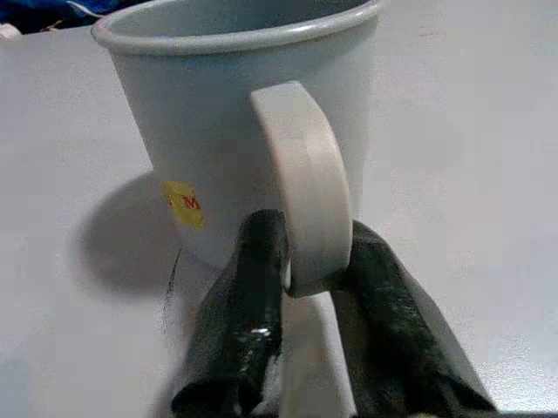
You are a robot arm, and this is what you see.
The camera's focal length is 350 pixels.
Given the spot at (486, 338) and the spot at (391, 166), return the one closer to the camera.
the spot at (486, 338)
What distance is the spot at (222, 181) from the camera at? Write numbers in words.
eleven centimetres
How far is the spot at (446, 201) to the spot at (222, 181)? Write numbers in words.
ten centimetres
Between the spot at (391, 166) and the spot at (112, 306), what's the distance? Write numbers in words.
fourteen centimetres
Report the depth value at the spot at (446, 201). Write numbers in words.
fifteen centimetres
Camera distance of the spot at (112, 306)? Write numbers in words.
thirteen centimetres
